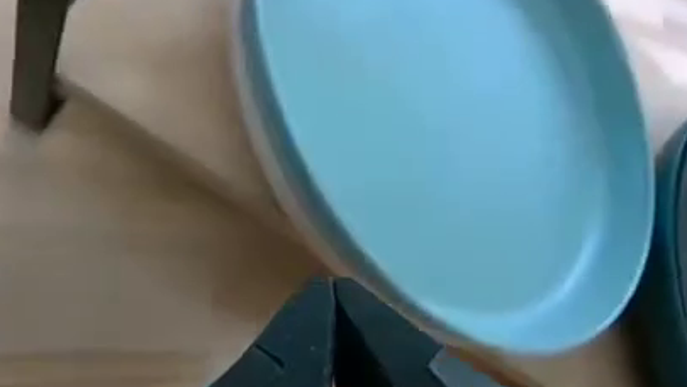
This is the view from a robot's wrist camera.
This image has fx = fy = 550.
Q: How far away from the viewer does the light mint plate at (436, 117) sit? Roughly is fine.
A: 20 centimeters
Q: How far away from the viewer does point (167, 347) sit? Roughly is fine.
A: 18 centimeters
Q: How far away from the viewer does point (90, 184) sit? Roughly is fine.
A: 18 centimeters
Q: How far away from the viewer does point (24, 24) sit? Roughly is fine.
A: 12 centimeters
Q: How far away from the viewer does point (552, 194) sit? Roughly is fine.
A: 22 centimeters
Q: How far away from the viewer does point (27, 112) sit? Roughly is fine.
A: 16 centimeters
